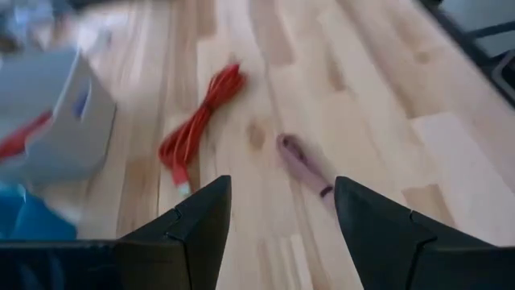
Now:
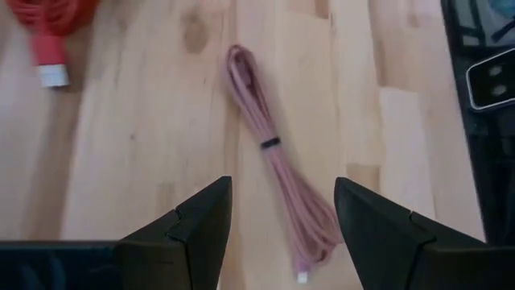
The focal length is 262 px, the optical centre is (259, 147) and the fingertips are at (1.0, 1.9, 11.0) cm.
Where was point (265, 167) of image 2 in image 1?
[327, 210]
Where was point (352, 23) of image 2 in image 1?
[367, 84]
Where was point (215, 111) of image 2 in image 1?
[281, 182]
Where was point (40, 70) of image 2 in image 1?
[178, 189]
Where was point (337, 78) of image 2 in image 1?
[368, 127]
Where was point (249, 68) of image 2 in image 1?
[294, 145]
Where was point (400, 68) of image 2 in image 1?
[424, 98]
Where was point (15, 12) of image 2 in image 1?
[163, 161]
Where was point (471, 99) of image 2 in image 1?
[512, 93]
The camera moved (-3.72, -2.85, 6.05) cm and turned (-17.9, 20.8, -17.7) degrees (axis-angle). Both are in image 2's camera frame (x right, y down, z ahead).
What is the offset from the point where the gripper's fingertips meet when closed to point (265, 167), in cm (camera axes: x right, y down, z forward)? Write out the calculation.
In image 1: (327, 210)
Lens distortion: small
Corrected for the turn = (327, 210) rotated by (17.9, -20.8, 17.7) degrees = (222, 129)
Disparity in x = 222 - 265 = -43 px
Pixels from centre = 222 - 259 = -37 px
Depth = (focal length * move right - pixels from centre * move ahead) / disparity = (262 * (-3.72) - (-37) * 6.05) / (-43) = (-974.64 - (-223.85)) / (-43) = -750.79 / (-43) = 17.5 cm
Right of the camera = (x - centre x) * depth / focal length = (265 - 259) * 17.5 / 262 = 0.4 cm
Down from the camera = (y - centre y) * depth / focal length = (167 - 147) * 17.5 / 262 = 1.3 cm
From the fingertips = (right, down, depth) - fingertips = (0.4, 1.3, 17.5) - (1.0, 1.9, 11.0) = (-0.6, -0.6, 6.5) cm
Would the fingertips close on that exact spot? no
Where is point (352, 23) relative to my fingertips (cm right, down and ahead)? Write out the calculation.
In image 1: (367, 84)
Lens distortion: small
Corrected for the turn = (367, 84) rotated by (17.9, -20.8, 17.7) degrees = (300, 23)
Disparity in x = 300 - 352 = -52 px
Pixels from centre = 300 - 259 = 41 px
Depth = (focal length * move right - pixels from centre * move ahead) / disparity = (262 * (-3.72) - 41 * 6.05) / (-52) = (-974.64 - 248.05) / (-52) = -1222.69 / (-52) = 23.5 cm
Right of the camera = (x - centre x) * depth / focal length = (352 - 259) * 23.5 / 262 = 8.3 cm
Down from the camera = (y - centre y) * depth / focal length = (23 - 147) * 23.5 / 262 = -11.1 cm
From the fingertips = (right, down, depth) - fingertips = (8.3, -11.1, 23.5) - (1.0, 1.9, 11.0) = (7.3, -13.0, 12.5) cm
Would the fingertips close on that exact spot? no
